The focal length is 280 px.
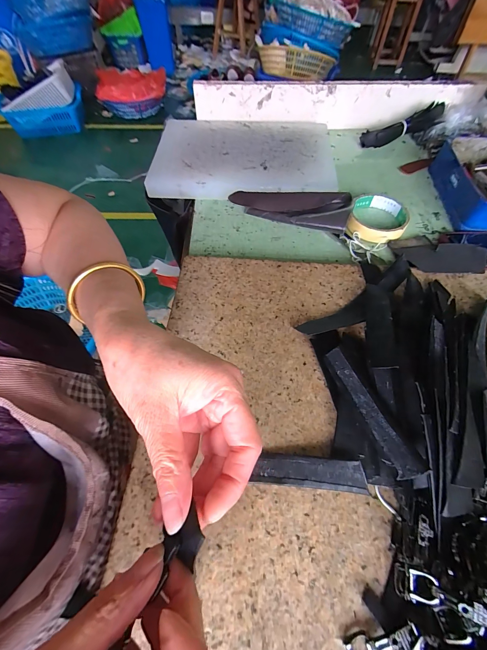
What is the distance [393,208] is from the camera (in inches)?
17.22

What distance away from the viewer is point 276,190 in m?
0.433

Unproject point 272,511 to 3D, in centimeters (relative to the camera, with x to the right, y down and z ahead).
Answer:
(2.2, 14.5, 21.9)

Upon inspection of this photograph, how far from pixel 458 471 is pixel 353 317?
0.503ft

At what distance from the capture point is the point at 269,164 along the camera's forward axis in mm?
461

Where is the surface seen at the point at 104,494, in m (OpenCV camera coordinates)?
(-0.127, 0.154, 0.257)

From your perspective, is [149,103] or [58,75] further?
[149,103]

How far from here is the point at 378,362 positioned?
0.848 ft

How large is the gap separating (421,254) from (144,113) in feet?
8.317

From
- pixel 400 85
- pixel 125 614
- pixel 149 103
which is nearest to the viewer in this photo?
pixel 125 614

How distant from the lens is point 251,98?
0.530 metres

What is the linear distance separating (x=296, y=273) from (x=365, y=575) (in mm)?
281

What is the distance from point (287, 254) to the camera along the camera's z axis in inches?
15.50

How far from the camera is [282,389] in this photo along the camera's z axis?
269mm

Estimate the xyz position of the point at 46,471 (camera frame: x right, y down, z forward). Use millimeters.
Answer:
(-141, 105, 202)

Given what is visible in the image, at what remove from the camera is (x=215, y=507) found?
0.455ft

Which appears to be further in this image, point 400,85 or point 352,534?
point 400,85

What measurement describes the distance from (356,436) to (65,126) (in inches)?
103.31

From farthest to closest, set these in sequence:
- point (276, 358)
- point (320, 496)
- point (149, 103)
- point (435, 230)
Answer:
1. point (149, 103)
2. point (435, 230)
3. point (276, 358)
4. point (320, 496)

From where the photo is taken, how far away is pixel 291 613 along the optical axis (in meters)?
0.189

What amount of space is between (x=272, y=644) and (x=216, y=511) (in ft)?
0.414

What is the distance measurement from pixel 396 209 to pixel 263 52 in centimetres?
252.9

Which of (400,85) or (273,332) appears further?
(400,85)
